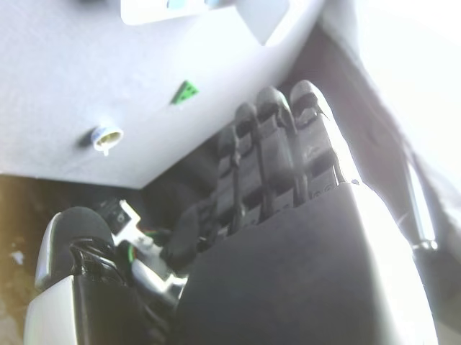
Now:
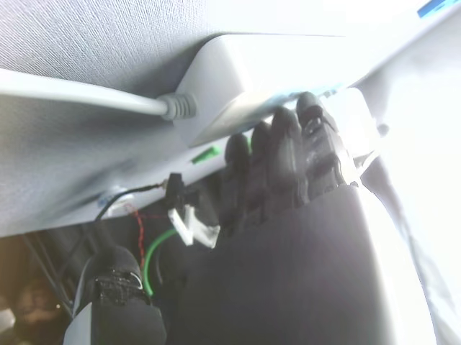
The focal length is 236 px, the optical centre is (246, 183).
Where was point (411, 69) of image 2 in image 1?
out of view
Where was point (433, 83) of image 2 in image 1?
out of view
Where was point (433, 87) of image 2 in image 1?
out of view
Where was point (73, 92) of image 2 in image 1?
out of view
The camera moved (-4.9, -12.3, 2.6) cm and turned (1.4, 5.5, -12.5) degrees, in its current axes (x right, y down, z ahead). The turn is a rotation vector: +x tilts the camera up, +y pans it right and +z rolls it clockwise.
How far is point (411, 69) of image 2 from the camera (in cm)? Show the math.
Match in image 1: out of view, so can't triangulate
Depth ≈ 42.8 cm
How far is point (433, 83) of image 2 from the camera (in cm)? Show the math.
Match in image 1: out of view, so can't triangulate
Depth ≈ 41.7 cm
